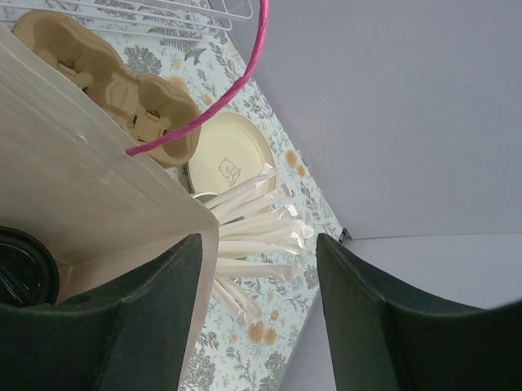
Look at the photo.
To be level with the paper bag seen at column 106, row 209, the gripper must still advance 5 cm.
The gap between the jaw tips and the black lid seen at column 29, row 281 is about 20 cm.
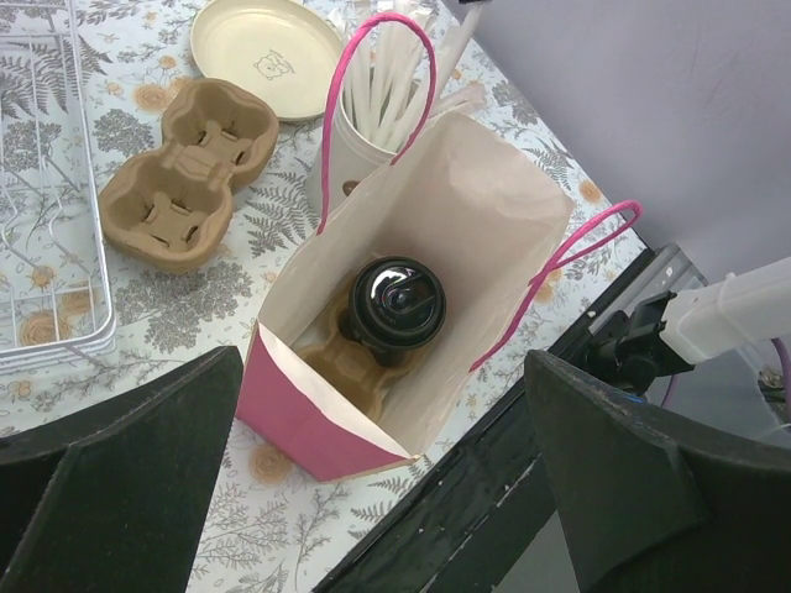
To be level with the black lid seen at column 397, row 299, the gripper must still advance 19 cm.
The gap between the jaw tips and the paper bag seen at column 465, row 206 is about 26 cm.
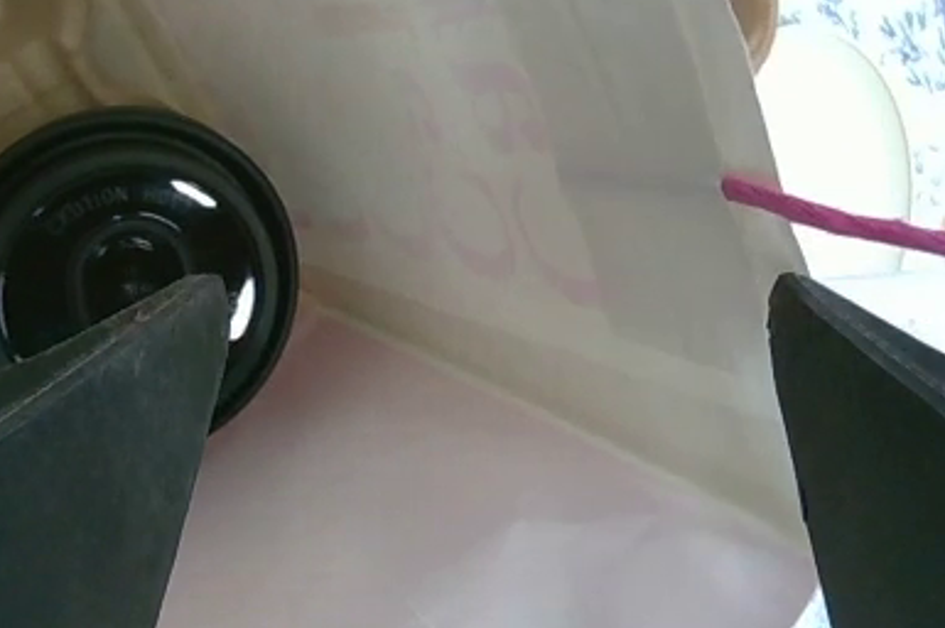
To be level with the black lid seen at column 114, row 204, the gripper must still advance 6 cm.
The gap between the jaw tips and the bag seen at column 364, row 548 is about 9 cm.
